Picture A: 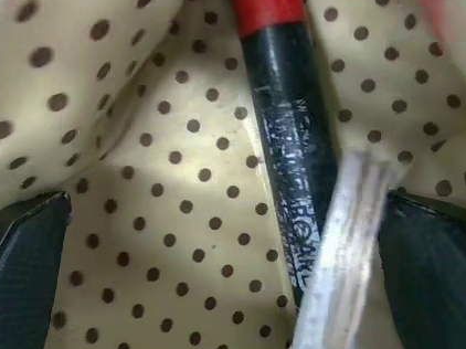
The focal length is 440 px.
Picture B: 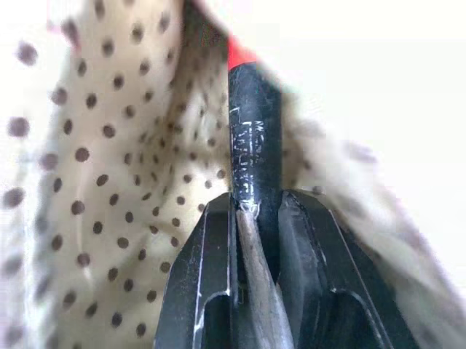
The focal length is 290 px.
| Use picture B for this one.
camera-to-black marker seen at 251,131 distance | 8.9 centimetres |
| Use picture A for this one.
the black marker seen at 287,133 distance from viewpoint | 10.3 centimetres |
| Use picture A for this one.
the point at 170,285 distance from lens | 11.1 centimetres |
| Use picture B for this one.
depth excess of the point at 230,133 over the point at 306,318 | 3.1 centimetres |
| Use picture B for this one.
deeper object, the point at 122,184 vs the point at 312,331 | The point at 122,184 |
